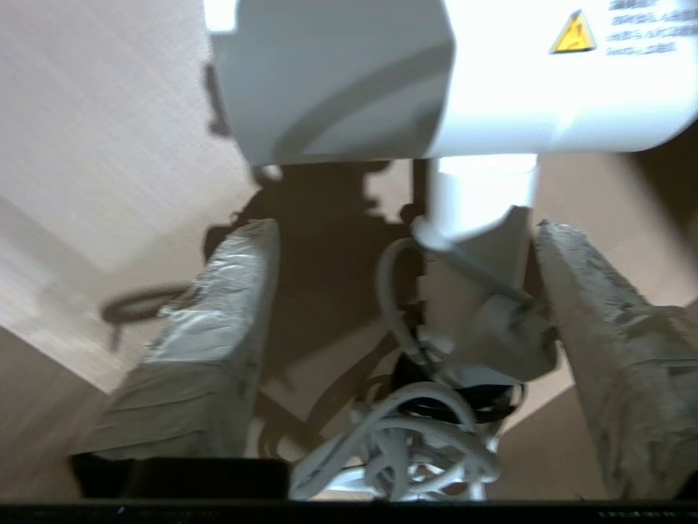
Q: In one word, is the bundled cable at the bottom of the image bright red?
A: No
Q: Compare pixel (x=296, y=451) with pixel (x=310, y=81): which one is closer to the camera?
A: pixel (x=310, y=81)
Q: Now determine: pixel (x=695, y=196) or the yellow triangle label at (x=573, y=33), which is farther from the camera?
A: pixel (x=695, y=196)
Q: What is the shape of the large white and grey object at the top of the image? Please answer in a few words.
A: Roughly cylindrical
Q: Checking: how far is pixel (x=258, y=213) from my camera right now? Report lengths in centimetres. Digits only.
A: 17.6
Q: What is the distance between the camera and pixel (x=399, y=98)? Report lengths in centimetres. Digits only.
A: 10.5
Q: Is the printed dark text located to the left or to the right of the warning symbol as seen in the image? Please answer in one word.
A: Right
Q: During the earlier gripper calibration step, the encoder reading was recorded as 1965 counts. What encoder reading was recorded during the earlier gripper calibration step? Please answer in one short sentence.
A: The recorded encoder reading was 1965 counts.
